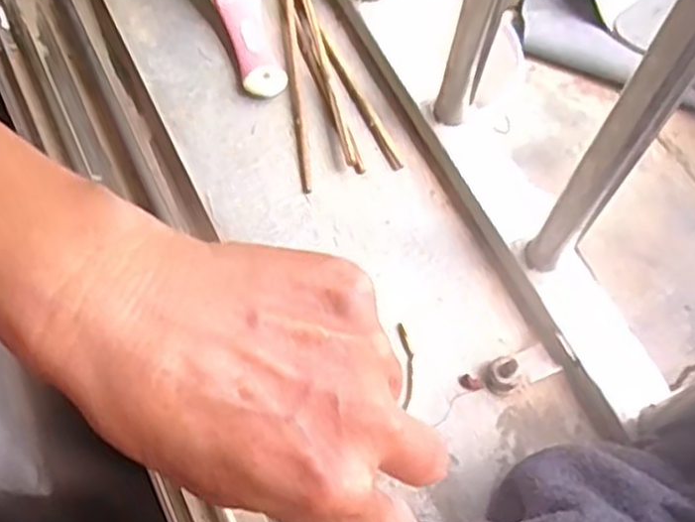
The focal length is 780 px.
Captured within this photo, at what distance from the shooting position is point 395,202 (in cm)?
47.6

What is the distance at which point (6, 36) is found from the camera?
48.9 centimetres

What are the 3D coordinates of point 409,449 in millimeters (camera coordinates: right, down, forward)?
(18, 56, 230)

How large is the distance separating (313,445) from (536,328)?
0.264 m

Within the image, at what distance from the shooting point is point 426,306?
1.466 feet

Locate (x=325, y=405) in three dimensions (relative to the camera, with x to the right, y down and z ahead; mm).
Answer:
(-6, 39, 209)

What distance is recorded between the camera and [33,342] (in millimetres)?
201

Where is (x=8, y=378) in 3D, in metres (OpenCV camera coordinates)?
(-0.218, 0.075, 0.481)

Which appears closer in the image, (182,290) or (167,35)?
(182,290)

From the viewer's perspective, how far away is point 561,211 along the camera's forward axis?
1.335 ft

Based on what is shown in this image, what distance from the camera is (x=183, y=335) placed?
203mm

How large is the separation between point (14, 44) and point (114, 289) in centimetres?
34.9

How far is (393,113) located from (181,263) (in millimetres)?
313

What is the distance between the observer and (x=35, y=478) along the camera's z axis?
1.551 feet

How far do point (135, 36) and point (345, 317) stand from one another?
0.360 metres

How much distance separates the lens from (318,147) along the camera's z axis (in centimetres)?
48.5

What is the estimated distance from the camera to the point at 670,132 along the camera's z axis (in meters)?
1.724

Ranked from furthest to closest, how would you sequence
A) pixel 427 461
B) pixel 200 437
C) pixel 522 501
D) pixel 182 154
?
pixel 182 154 → pixel 522 501 → pixel 427 461 → pixel 200 437

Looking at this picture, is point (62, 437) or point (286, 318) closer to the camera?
point (286, 318)

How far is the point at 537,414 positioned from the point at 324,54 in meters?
0.261

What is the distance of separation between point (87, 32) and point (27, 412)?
249mm

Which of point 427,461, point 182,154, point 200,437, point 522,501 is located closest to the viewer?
point 200,437

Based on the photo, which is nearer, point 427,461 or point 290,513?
point 290,513
